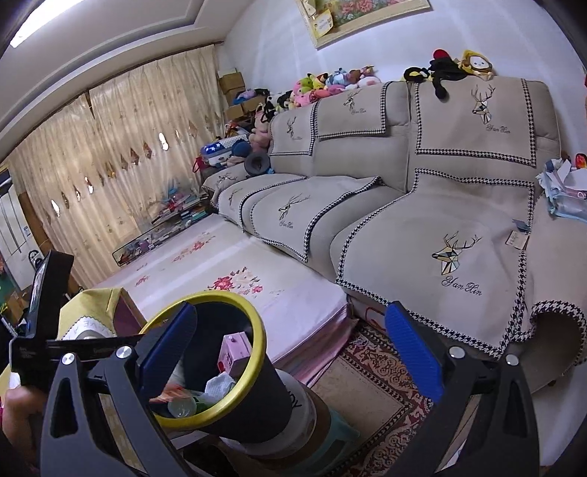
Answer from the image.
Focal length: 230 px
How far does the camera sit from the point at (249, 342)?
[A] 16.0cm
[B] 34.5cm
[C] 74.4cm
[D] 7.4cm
B

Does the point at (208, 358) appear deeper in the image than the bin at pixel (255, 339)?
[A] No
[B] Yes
B

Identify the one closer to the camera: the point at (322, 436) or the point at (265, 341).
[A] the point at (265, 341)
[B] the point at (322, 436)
A

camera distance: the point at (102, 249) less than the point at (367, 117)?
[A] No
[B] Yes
A

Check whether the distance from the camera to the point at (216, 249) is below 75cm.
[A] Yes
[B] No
B

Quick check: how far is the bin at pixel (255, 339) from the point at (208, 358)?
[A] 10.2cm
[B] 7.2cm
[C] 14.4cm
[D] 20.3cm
D

